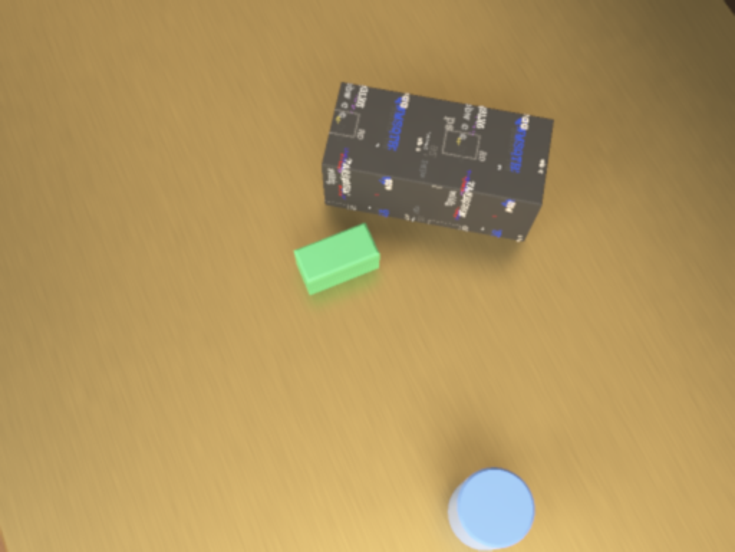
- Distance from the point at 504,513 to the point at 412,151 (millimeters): 209 mm
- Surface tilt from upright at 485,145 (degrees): 90 degrees
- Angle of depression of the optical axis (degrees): 71 degrees
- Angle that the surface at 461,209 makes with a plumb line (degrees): 0 degrees
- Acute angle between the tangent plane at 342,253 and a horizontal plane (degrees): 0 degrees
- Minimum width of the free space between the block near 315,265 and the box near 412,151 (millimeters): 17 mm
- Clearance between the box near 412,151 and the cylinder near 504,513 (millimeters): 150 mm
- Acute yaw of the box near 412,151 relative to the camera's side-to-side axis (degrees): 11 degrees
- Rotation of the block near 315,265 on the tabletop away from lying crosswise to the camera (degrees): 23 degrees
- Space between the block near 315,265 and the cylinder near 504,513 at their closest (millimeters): 139 mm
